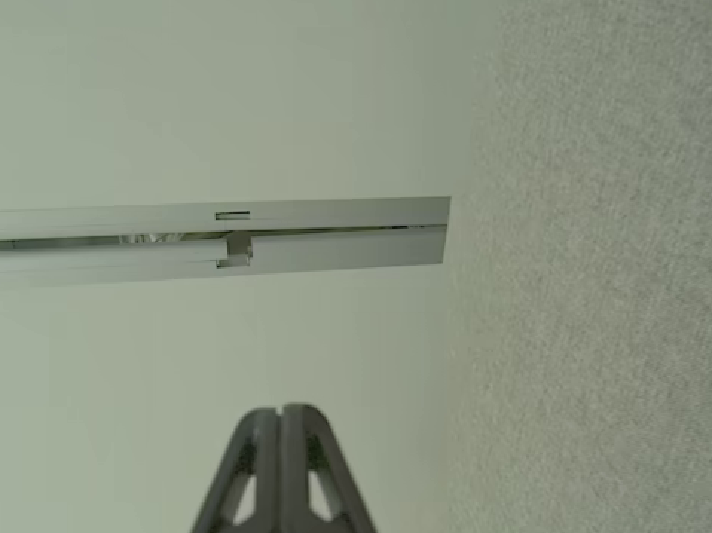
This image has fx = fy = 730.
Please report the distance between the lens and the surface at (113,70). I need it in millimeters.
670 mm

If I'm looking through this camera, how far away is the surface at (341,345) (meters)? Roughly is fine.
0.83 m

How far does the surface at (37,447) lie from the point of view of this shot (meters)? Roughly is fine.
0.82 m

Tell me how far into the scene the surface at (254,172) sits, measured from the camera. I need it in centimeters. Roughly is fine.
73 cm

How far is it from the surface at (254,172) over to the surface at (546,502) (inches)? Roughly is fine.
20 in

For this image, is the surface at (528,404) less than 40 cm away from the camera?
yes

